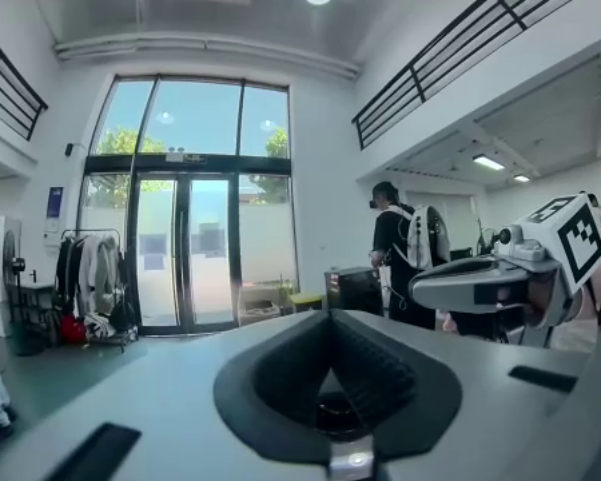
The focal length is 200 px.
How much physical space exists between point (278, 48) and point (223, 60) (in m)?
1.188

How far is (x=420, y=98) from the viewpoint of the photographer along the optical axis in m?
2.378

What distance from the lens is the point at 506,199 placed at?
4.547 metres

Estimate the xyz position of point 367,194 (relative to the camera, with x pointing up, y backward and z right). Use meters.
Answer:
(0.979, -4.061, 1.436)

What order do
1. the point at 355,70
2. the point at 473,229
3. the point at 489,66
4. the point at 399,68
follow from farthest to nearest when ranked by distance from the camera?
1. the point at 473,229
2. the point at 355,70
3. the point at 399,68
4. the point at 489,66

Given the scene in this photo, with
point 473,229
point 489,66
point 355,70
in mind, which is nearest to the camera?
point 489,66

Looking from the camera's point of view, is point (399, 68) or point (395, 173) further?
point (395, 173)

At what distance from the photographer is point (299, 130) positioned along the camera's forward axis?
3.723m

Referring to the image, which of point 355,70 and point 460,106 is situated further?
point 355,70

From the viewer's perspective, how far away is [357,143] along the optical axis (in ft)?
13.273

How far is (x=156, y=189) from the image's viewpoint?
10.425 feet

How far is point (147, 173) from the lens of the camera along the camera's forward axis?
3.128 m

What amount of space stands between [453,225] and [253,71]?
259.57 inches

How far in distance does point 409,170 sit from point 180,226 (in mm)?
4927

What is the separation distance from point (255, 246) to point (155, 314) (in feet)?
6.938

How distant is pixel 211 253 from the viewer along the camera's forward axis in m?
3.405

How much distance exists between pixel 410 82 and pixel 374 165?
1672mm

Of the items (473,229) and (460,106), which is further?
(473,229)

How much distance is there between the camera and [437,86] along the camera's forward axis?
82.01 inches

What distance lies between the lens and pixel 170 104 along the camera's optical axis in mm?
3265

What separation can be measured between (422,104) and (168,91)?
16.088ft

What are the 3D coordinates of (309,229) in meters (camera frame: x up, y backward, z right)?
(0.206, -3.702, 0.156)

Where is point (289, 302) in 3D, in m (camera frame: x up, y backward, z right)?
(-1.037, -3.356, -0.199)
